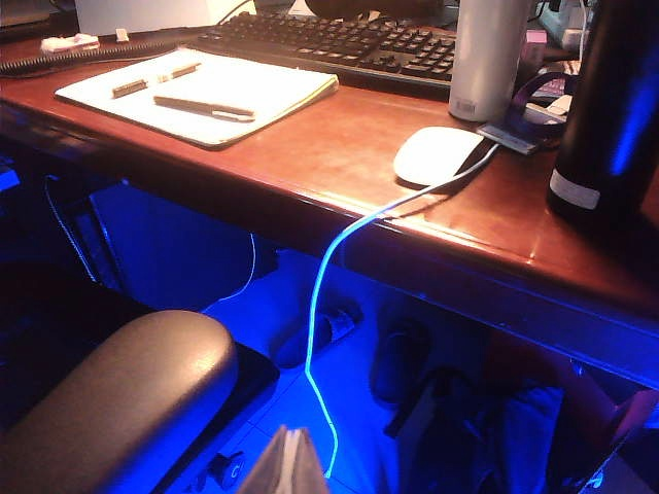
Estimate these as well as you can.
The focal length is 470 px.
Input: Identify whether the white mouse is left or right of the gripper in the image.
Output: right
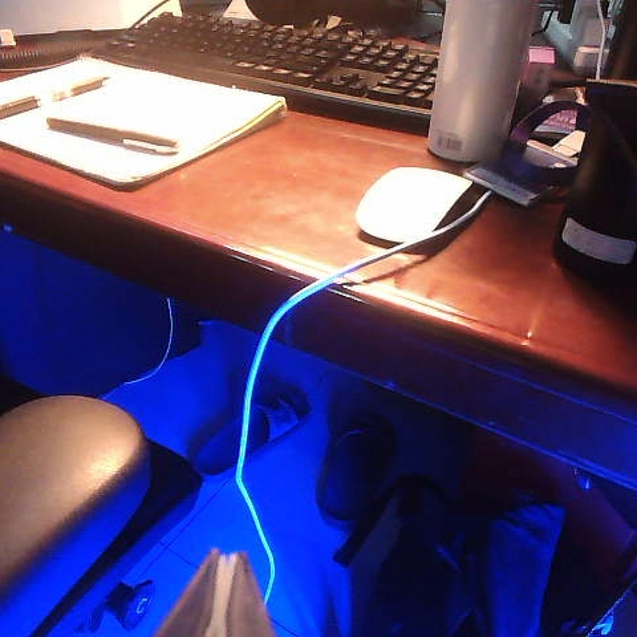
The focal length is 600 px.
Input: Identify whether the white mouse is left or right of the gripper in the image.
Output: right
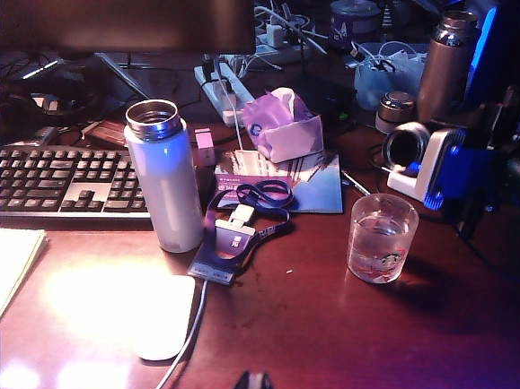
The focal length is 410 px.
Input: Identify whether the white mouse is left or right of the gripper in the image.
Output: left
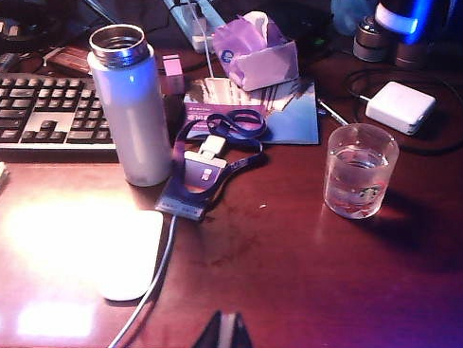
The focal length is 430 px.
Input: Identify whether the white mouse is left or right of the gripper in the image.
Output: left
